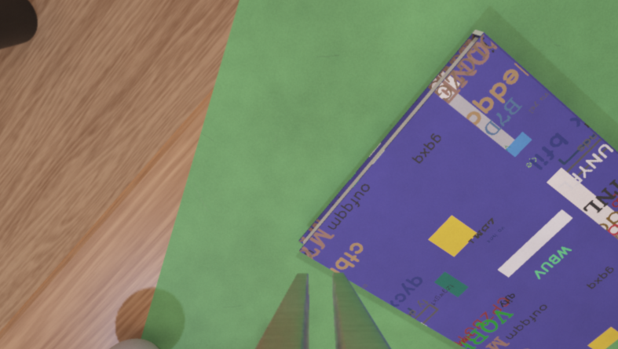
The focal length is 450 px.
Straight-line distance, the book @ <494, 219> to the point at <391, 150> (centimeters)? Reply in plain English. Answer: Going straight from the book @ <494, 219> to the point at <391, 150> covers 7.1 cm.
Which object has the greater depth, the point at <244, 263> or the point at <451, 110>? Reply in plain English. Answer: When the point at <244, 263> and the point at <451, 110> are compared by camera distance, the farther is the point at <244, 263>.
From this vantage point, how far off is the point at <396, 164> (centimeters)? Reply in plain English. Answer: The point at <396, 164> lies at roughly 22.2 cm from the camera.
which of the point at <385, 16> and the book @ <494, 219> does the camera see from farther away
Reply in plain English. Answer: For the point at <385, 16> versus the book @ <494, 219>, the deeper object is the book @ <494, 219>.
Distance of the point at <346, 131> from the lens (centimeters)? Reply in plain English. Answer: From where the picture was taken, the point at <346, 131> is about 22.5 cm away.
